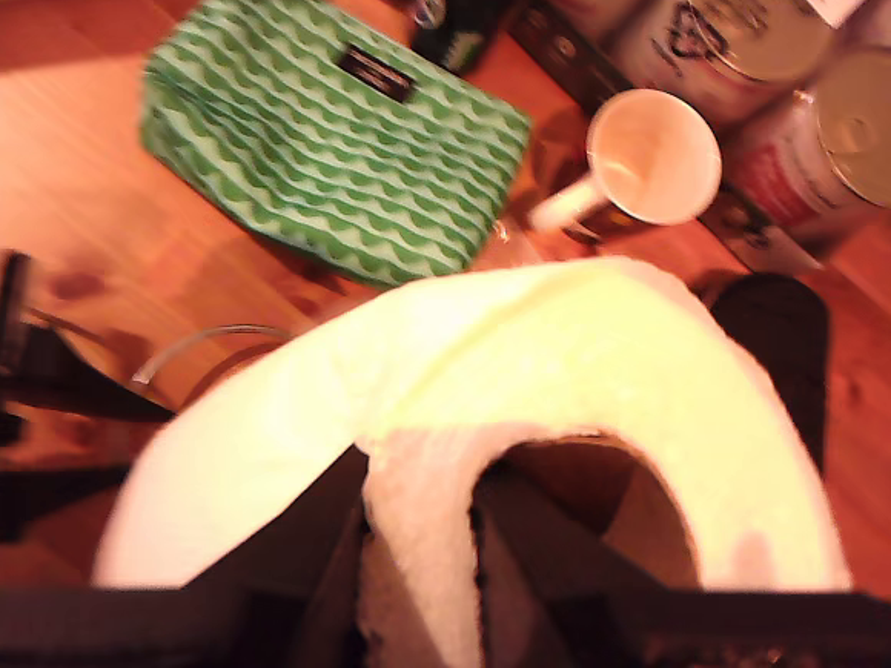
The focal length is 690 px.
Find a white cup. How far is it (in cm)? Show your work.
Position in the image: (653, 154)
Opposite edges: (619, 93), (626, 224)
Span in pixels = √((626 - 619)² + (224 - 93)²) = 131 px
Physical span ≈ 7.8 cm
Depth = focal length × physical span / span in pixels = 690 × 7.8 / 131 = 41.1 cm
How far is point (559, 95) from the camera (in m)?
0.507
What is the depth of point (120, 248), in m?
0.421
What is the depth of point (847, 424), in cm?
50.8
